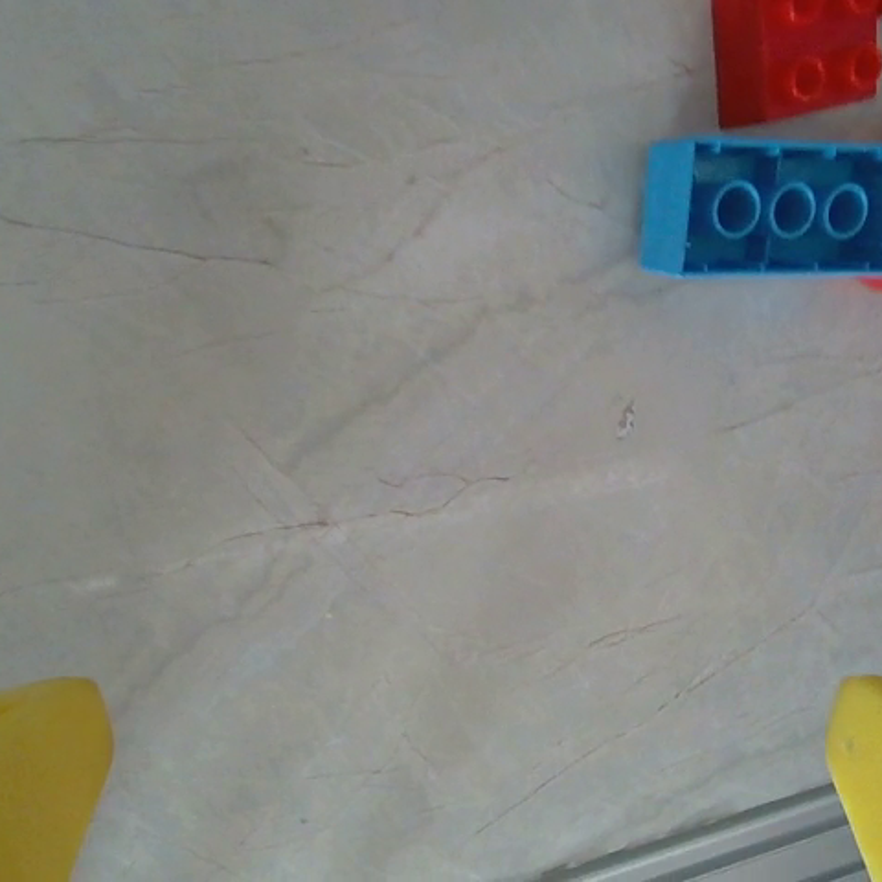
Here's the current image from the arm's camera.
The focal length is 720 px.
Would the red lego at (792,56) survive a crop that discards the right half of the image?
no

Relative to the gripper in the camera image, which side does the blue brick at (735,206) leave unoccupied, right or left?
left

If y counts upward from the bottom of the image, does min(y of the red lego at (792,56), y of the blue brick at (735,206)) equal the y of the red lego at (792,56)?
no

